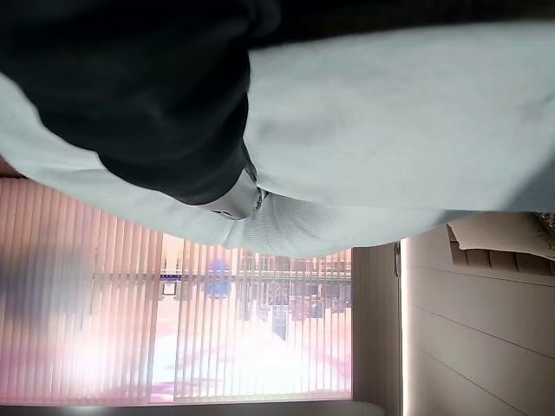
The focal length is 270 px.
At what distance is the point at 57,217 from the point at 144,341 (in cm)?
91.7

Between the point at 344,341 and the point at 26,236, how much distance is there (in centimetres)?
209.8

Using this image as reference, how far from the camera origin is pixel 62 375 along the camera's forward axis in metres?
1.618

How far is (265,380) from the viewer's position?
177.3cm

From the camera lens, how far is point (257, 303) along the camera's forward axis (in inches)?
70.49

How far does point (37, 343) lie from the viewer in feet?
5.263

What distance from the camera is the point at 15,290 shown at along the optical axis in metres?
1.589

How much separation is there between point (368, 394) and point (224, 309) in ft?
3.685

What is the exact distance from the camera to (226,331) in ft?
5.753

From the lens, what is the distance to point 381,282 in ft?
6.250

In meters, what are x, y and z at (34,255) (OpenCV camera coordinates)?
(-1.355, 0.199, 1.614)

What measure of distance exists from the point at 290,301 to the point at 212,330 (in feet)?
1.740

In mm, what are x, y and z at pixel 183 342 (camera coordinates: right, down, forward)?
(-503, 755, 1708)

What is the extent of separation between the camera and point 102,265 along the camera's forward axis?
65.68 inches

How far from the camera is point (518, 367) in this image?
1206mm

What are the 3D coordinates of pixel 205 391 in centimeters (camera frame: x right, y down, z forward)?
(-37.0, 106.2, 171.8)

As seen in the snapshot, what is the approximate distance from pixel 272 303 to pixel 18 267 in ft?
5.024

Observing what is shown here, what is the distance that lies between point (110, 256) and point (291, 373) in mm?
1368
